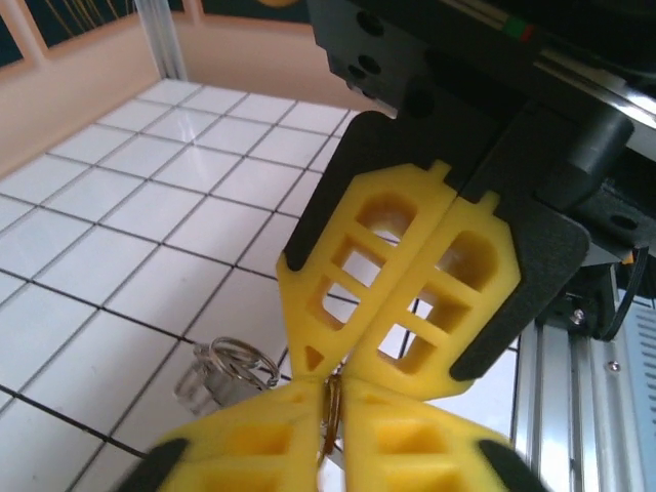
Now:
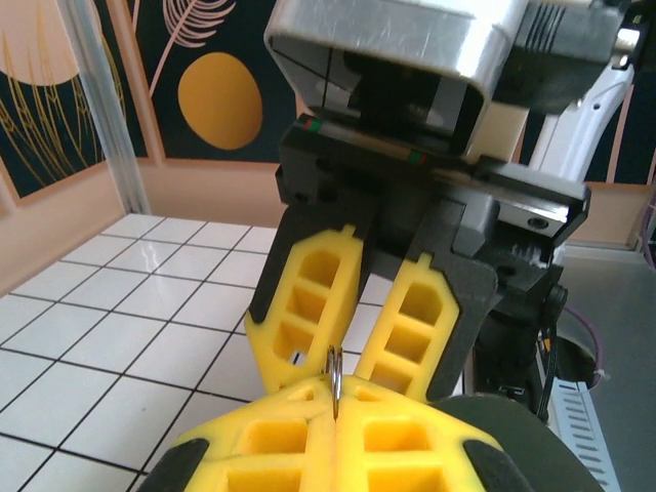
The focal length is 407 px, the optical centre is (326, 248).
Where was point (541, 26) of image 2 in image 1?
out of view
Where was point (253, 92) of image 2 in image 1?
out of view
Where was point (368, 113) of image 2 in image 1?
moved
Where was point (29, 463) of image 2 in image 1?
[75, 318]
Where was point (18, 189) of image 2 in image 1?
[45, 37]
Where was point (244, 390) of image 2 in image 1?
hidden
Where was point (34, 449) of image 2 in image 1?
[78, 306]
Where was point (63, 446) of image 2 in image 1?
[105, 306]
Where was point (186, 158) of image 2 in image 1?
[226, 15]
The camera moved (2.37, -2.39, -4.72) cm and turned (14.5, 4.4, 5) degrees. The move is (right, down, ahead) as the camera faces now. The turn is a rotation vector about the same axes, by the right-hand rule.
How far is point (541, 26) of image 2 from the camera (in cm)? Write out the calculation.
In image 1: out of view, so can't triangulate
Depth by eye ≈ 6.7 cm
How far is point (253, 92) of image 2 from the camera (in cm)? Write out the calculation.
In image 1: out of view, so can't triangulate
Depth by eye ≈ 74.9 cm
